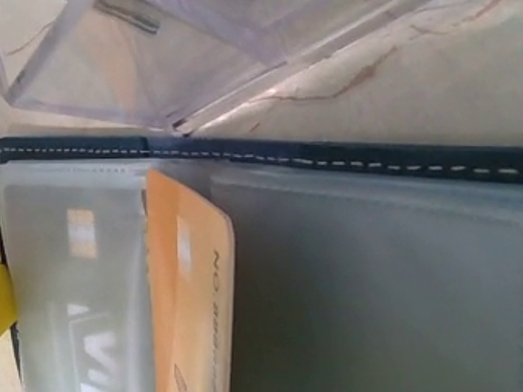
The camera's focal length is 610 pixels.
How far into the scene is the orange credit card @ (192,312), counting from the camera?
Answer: about 0.095 m
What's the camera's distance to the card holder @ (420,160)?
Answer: about 0.093 m
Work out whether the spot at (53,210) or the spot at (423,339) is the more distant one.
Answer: the spot at (53,210)
